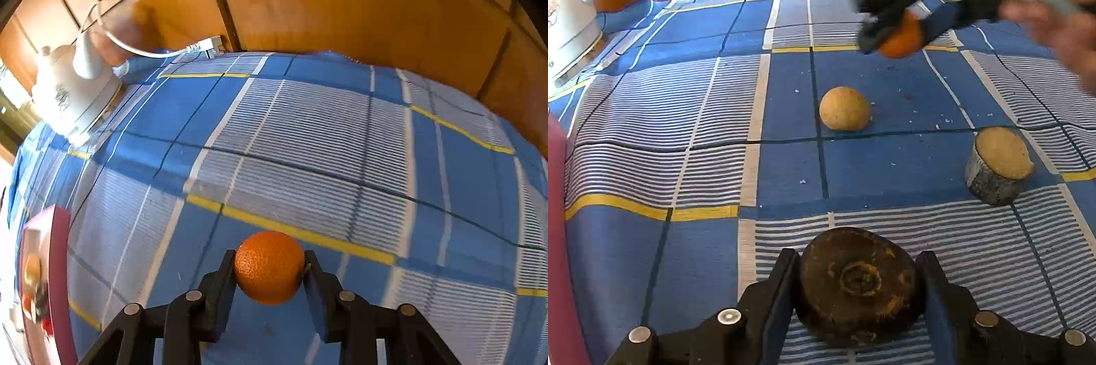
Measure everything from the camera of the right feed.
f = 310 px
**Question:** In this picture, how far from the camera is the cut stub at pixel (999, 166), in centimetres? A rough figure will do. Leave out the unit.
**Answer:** 13

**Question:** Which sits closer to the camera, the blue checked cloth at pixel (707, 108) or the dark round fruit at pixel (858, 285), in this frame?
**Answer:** dark round fruit

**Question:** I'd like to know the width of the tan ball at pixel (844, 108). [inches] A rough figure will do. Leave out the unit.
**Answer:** 1

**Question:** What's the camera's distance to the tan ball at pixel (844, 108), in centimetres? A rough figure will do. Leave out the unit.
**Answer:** 16

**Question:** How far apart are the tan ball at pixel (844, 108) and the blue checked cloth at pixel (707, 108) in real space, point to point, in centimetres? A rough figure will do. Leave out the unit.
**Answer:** 9

